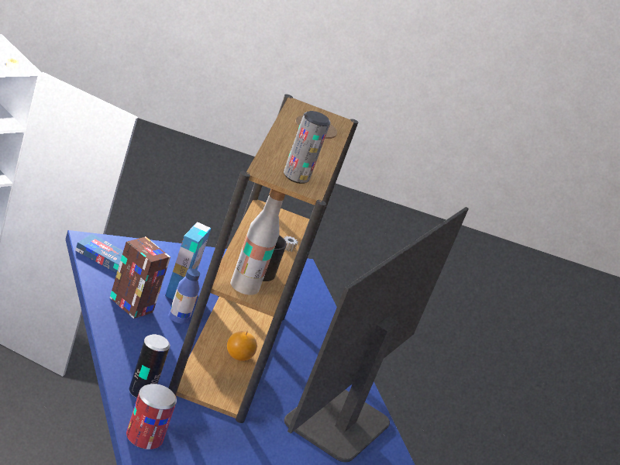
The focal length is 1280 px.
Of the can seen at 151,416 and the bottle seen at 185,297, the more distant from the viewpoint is the bottle.
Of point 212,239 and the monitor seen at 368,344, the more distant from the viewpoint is point 212,239.
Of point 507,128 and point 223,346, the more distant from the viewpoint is point 507,128.
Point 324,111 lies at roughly 2.78 m from the camera.
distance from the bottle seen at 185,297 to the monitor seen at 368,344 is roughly 0.46 m
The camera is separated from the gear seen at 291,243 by 2.74 m.
